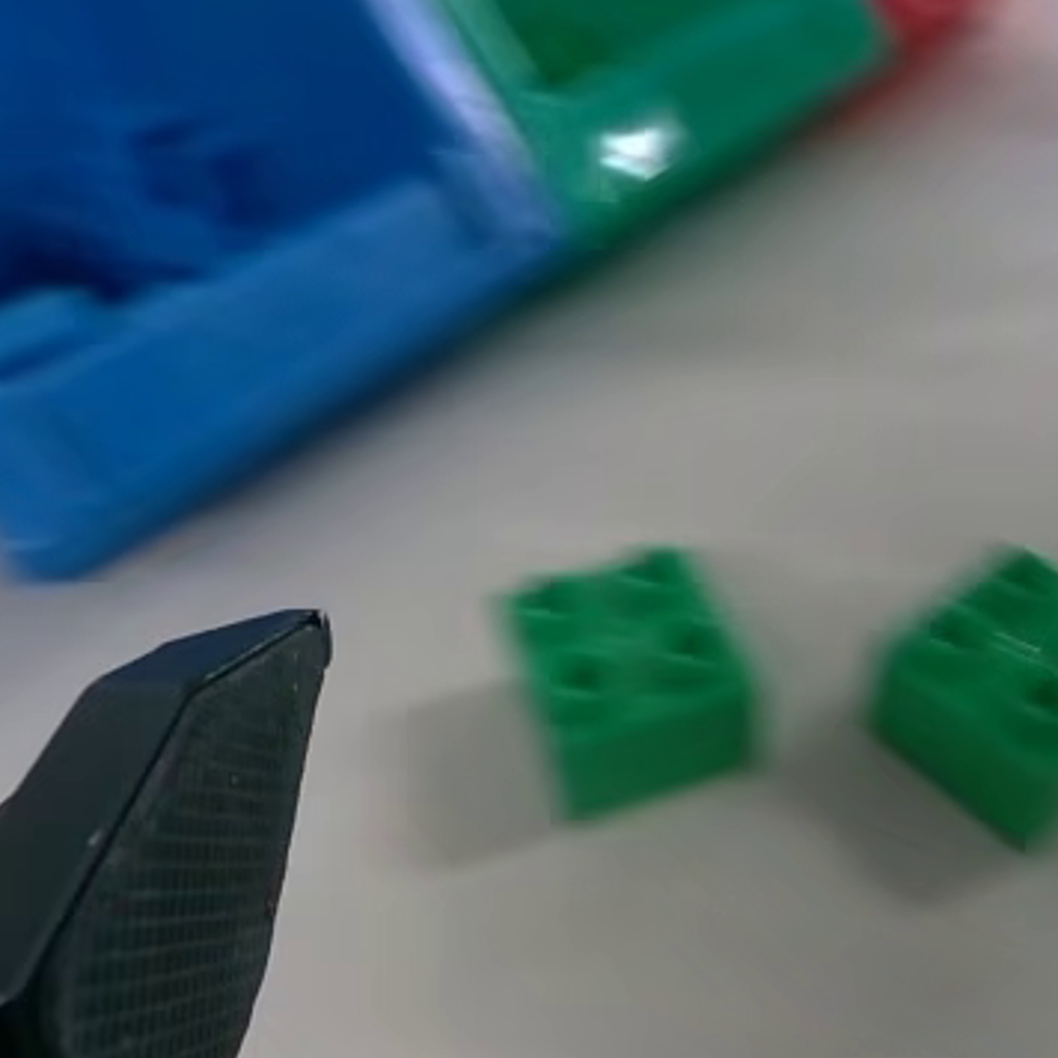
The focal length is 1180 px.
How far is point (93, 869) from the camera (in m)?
0.062
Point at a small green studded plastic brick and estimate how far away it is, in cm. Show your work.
Position in the image: (640, 687)
Edge pixels: (603, 572), (673, 789)
Span in pixels = sqrt((673 - 603)**2 + (789 - 572)**2) = 228 px
True span ~ 3.4 cm
Distance from the camera = focal length * true span / span in pixels = 1180 * 3.4 / 228 = 17.6 cm
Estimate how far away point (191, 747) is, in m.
0.073
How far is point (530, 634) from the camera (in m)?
0.172
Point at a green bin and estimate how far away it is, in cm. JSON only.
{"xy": [676, 54], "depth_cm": 25.2}
